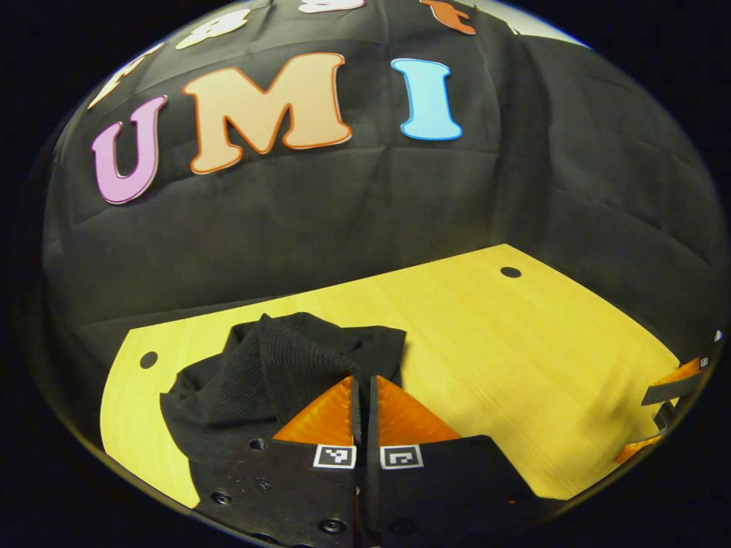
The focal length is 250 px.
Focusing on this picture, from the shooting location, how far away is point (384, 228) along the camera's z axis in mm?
525

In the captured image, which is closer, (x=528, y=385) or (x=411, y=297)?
(x=528, y=385)

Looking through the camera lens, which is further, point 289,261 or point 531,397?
point 289,261

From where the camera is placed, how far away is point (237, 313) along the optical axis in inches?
17.10

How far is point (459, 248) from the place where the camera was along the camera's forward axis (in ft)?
1.95

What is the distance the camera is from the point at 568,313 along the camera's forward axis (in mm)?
330

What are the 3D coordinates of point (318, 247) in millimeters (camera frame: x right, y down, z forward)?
(-101, -64, 512)

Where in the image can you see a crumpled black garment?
[279, 365]

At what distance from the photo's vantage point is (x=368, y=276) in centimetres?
57.0

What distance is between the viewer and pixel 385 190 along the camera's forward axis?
488 millimetres

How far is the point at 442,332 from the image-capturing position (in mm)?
348

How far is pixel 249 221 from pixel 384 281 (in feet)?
1.05

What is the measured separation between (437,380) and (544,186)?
0.65 metres

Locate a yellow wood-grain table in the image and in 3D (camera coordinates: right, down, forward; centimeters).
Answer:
(491, 334), at (19.3, 10.5, 32.4)

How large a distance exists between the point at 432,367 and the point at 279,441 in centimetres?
26.9

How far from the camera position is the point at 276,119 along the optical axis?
1.181 ft

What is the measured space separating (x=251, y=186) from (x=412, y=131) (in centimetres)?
36.5

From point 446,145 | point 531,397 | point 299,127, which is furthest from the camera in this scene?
point 446,145

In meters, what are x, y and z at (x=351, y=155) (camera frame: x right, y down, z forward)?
(-0.030, -0.274, 0.438)
